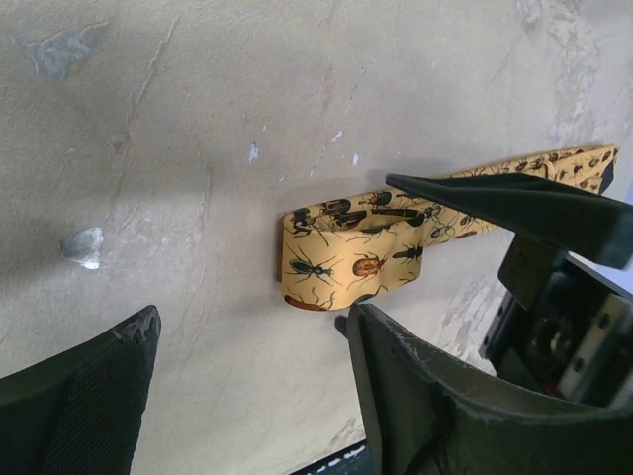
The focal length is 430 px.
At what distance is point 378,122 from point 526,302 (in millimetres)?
124

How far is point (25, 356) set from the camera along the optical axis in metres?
0.155

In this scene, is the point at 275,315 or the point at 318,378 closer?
the point at 275,315

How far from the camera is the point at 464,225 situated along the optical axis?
33.5cm

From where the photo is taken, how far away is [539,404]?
0.224 ft

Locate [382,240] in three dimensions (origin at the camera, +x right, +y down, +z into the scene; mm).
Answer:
(32, 2, 214)

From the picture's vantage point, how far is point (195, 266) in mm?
196

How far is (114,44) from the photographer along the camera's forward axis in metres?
0.144

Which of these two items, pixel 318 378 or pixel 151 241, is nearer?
pixel 151 241

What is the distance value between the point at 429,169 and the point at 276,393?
0.597 feet

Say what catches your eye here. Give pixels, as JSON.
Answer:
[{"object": "tie", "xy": [348, 262]}]

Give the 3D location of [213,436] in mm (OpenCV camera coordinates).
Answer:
(-60, 116, 241)

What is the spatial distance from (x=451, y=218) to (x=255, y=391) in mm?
183

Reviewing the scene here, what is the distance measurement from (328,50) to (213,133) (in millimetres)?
74

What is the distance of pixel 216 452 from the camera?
248 millimetres

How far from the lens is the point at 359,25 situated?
217 millimetres

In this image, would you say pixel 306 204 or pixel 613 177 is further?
pixel 613 177

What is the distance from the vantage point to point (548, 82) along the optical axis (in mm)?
381
